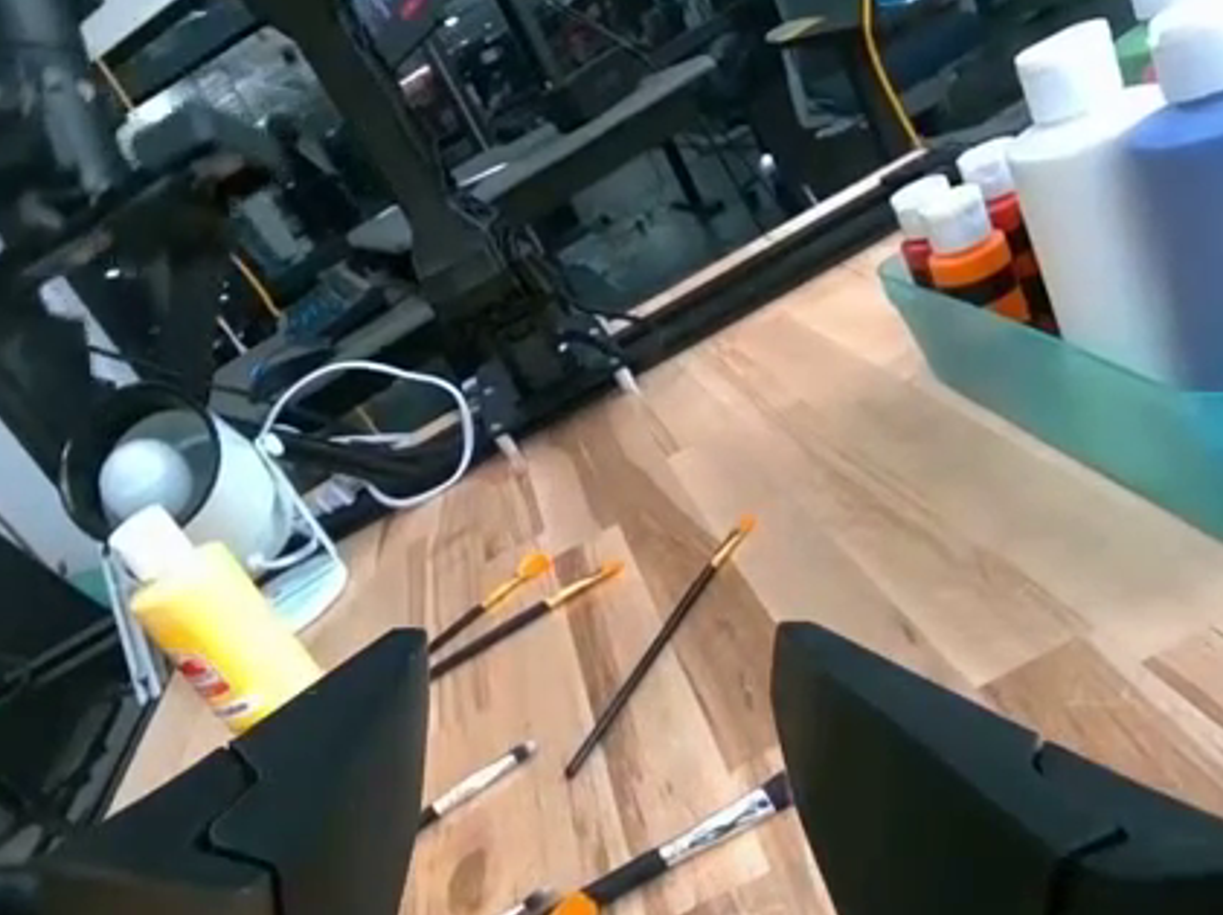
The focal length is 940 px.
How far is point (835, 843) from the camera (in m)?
0.090
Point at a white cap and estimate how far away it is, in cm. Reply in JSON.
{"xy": [1067, 65], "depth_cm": 29.6}
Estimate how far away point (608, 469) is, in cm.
63.0
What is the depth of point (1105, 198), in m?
0.301
